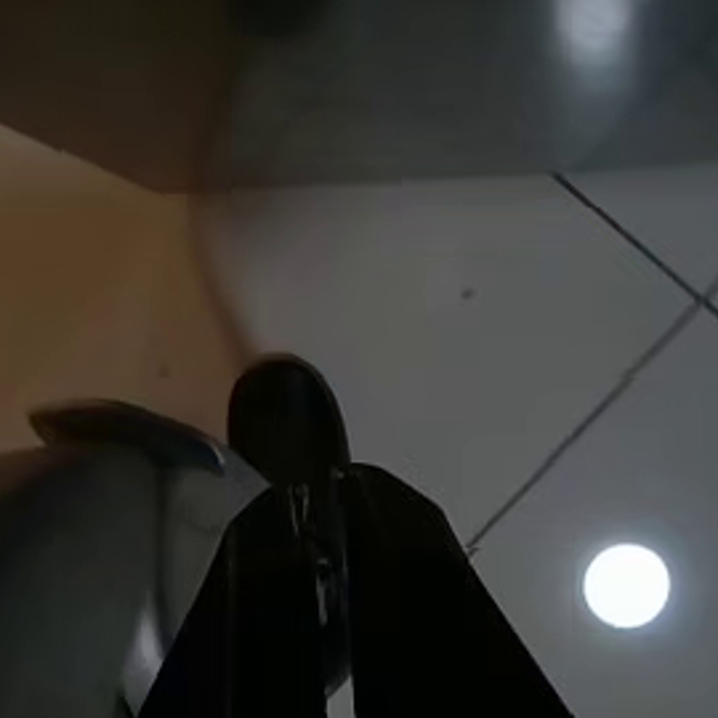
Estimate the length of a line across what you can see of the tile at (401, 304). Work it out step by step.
Real size: about 15.5 cm
Opposite edges: (332, 379), (518, 178)
Size in pixels = sqrt((518 - 332)^2 + (379 - 178)^2) = 274 px
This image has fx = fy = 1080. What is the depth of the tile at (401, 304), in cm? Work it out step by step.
Depth = focal length * real size / size in pixels = 1080 * 15.5 / 274 = 61.1 cm
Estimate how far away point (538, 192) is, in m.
0.608
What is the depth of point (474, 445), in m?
0.602
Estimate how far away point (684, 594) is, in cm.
56.9
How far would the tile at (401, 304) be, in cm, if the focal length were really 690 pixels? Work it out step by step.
Depth = focal length * real size / size in pixels = 690 * 15.5 / 274 = 39.0 cm
